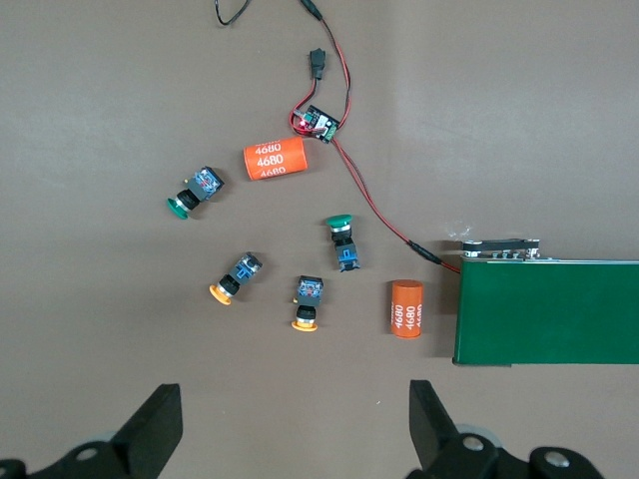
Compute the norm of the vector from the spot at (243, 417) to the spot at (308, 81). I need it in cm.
53cm.

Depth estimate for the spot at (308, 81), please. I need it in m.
0.55m.

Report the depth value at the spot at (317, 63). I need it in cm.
53cm.

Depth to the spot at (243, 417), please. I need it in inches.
25in.

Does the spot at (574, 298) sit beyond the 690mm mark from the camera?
No.

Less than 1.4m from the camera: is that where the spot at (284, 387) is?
Yes.

